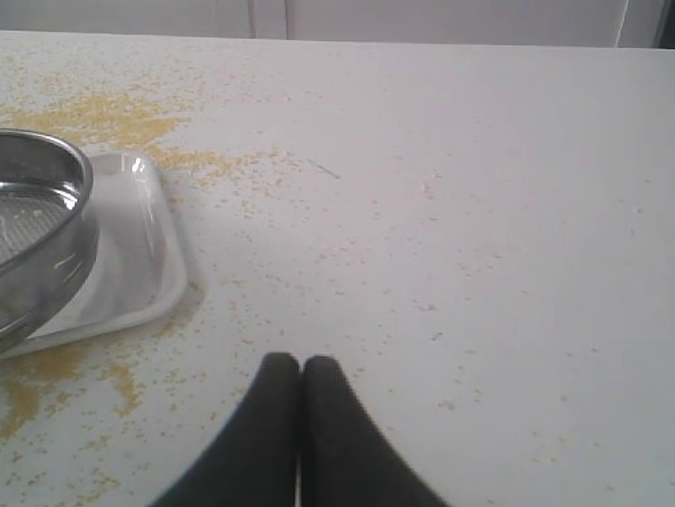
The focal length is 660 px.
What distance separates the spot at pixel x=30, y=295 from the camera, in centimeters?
about 32.6 centimeters
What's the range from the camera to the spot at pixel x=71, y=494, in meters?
about 0.282 meters
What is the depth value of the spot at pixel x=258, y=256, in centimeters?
about 41.0 centimeters
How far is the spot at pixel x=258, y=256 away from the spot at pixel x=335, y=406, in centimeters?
about 31.7 centimeters
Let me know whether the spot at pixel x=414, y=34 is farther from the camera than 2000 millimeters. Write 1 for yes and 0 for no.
0
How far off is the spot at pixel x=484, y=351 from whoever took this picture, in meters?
about 0.349 meters
